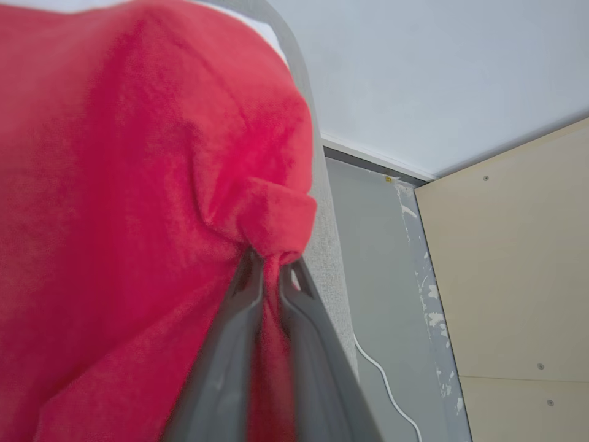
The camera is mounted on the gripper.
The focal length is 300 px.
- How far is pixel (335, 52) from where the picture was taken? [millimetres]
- Approximately 488 millimetres.
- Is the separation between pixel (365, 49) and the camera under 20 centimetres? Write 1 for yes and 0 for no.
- 0
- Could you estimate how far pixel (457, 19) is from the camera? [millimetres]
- I'd say 464 millimetres.
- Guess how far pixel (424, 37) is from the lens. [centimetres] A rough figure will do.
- 48 centimetres, roughly.
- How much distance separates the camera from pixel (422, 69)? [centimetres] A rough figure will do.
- Depth: 54 centimetres.
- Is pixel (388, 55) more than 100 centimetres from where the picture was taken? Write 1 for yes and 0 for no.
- 0
